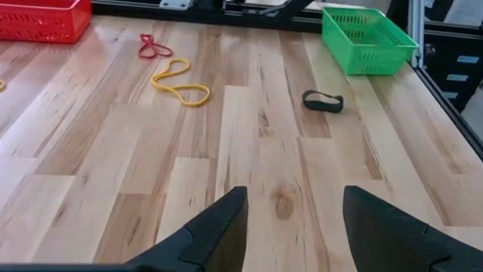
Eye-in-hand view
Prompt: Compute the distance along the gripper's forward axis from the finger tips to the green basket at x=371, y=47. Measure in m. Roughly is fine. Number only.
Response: 0.38

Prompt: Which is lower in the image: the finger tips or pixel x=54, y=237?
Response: pixel x=54, y=237

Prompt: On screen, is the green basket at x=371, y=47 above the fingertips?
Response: yes

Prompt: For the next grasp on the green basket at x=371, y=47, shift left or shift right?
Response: right

